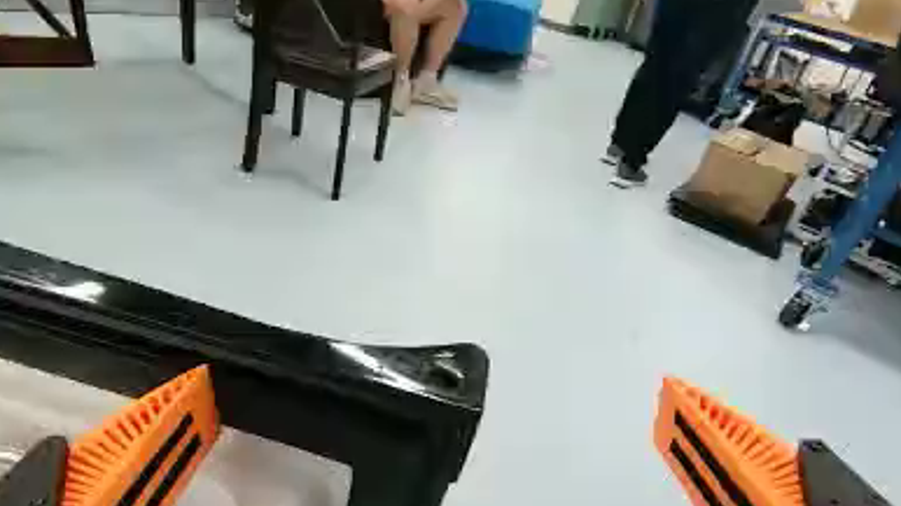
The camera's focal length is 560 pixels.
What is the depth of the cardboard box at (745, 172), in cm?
245.5
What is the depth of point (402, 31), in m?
2.844
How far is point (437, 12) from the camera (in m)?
2.964
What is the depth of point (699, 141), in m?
3.858
